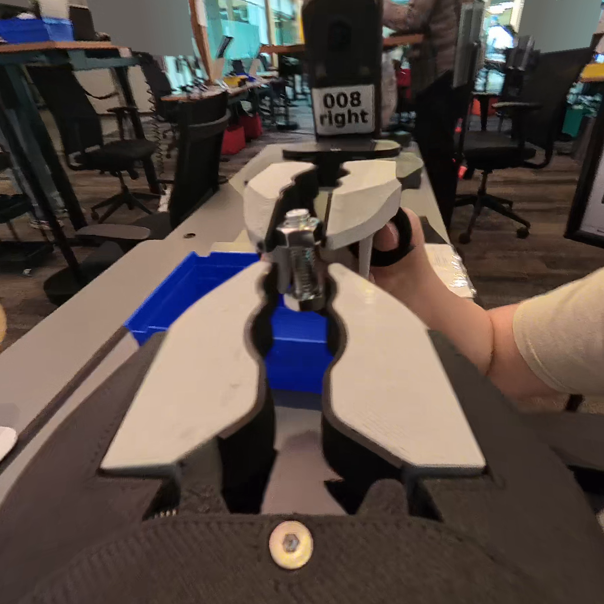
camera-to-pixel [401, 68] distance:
109.8 in
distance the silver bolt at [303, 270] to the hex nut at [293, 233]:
0.6 in
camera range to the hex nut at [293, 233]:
4.9 in
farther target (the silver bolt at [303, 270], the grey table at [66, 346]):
the grey table
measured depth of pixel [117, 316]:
26.1 in
